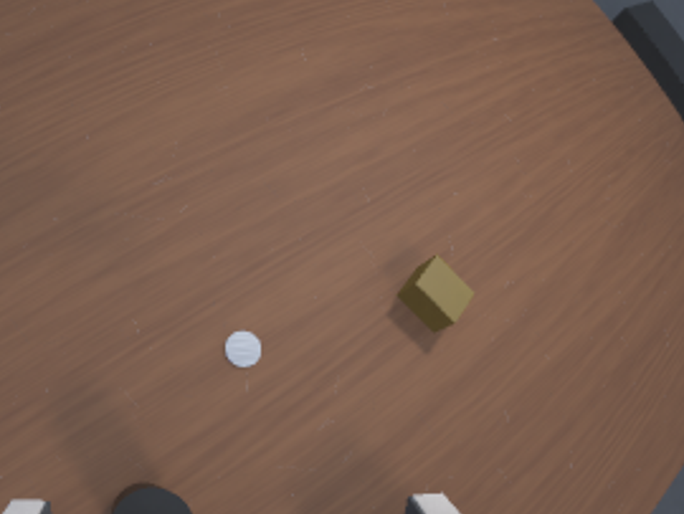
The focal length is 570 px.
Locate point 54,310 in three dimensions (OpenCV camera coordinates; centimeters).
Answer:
(-16.0, 2.7, 28.9)

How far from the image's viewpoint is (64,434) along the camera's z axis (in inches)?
10.53

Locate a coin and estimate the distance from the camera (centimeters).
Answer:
[244,348], 32.2 centimeters

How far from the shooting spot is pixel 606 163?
528mm

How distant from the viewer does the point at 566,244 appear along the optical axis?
0.461 m

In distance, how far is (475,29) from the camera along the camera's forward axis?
0.521 meters

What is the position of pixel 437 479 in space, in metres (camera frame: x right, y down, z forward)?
(0.066, 0.138, 0.343)

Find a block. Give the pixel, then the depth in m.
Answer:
(437,294), 0.356 m

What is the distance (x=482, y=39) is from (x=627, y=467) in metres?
0.394

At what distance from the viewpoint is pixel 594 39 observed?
615 mm

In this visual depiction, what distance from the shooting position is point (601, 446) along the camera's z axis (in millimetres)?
409

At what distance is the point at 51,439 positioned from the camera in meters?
0.264

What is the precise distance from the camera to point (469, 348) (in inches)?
15.18
